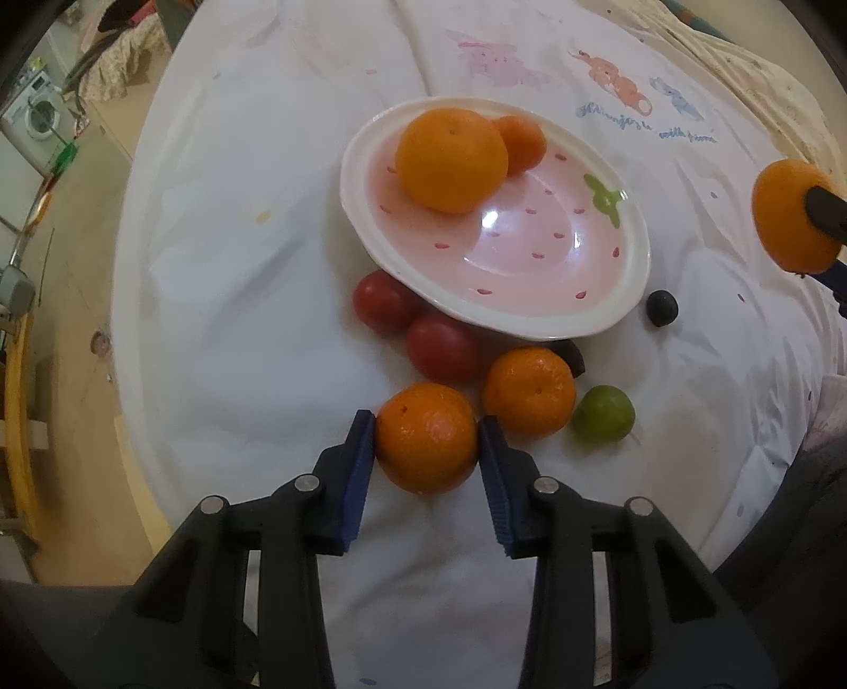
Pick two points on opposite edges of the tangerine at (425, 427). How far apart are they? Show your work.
Real span ≈ 4.1 cm
Endpoints: (423, 382), (429, 495)
Span in the image = sqrt((429 - 423)^2 + (495 - 382)^2) = 113 px
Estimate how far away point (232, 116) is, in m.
0.17
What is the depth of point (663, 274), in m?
0.19
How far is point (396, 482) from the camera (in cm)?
10.9
